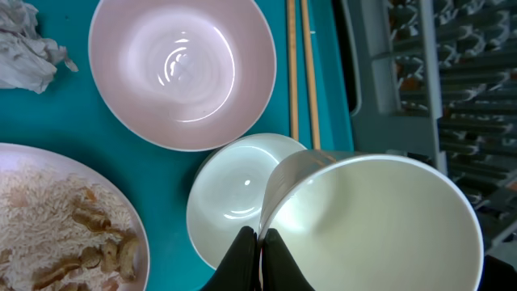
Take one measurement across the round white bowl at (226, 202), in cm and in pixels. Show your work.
Physical size ~ 10.4 cm
Edge pixels: (197, 253), (267, 133)
Size in pixels = sqrt((267 - 197)**2 + (253 - 133)**2) = 139 px
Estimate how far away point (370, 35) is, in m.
0.225
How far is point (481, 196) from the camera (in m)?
0.326
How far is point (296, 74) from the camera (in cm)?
25.5
